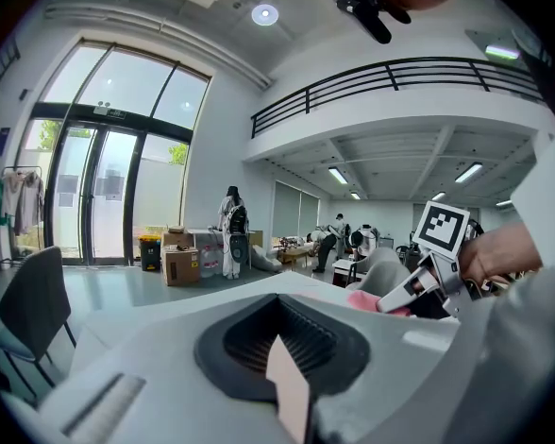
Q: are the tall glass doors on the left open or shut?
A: they look shut
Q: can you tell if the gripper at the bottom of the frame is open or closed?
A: I can't tell for sure from this view, since only part of the gripper shows clearly.
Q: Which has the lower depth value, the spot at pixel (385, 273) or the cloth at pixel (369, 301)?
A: cloth at pixel (369, 301)
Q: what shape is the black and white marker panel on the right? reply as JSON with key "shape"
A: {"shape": "square"}
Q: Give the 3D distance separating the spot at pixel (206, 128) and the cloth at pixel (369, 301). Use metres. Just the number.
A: 3.30
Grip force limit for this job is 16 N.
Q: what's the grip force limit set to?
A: The grip force limit is 16 N.
